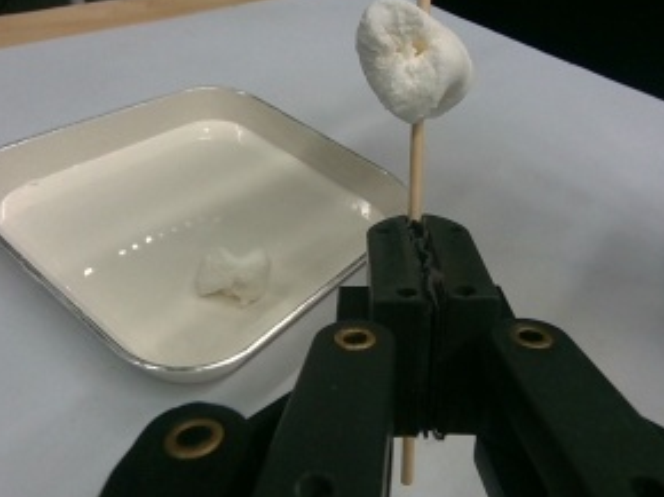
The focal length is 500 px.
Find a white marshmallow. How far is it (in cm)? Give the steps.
Pixel: (232, 275)
Edges: (198, 273), (269, 278)
Apparent span = √((269 - 198)² + (278 - 273)²) = 71 px
Physical span ≈ 2.7 cm
Depth = focal length × physical span / apparent span = 500 × 2.7 / 71 = 19.0 cm
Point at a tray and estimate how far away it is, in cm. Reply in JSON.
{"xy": [193, 172], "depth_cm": 25.2}
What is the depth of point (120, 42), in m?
0.345
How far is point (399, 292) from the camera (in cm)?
8.3
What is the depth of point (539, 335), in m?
0.075
